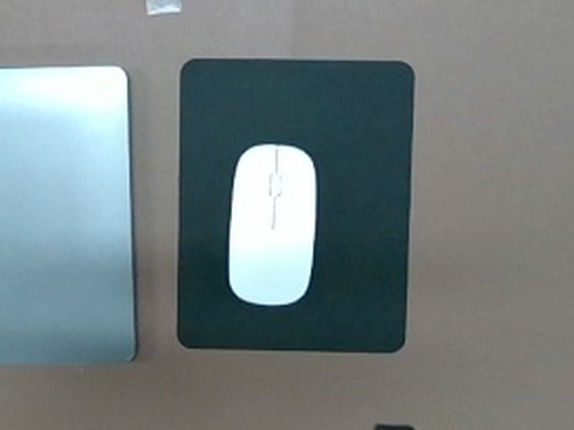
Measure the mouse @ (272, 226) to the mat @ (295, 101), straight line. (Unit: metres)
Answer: 0.090 metres
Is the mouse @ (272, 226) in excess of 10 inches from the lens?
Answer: yes
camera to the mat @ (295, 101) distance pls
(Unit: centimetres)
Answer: 56.9 centimetres
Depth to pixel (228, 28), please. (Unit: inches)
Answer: 21.9 inches
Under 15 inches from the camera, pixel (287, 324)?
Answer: no
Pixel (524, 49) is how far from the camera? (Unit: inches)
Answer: 22.7 inches
